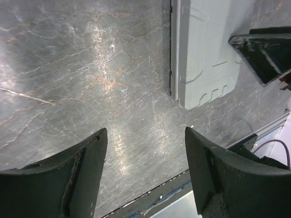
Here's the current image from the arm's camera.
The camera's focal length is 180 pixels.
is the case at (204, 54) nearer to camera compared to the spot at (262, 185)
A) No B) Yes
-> A)
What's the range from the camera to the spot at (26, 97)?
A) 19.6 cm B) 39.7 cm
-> A)
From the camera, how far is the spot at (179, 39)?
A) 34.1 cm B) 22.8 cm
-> B)
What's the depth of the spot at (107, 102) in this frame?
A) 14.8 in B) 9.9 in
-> B)
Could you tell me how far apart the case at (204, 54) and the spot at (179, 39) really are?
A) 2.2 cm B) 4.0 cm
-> B)
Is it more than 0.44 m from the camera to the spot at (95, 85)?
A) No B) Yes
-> A)
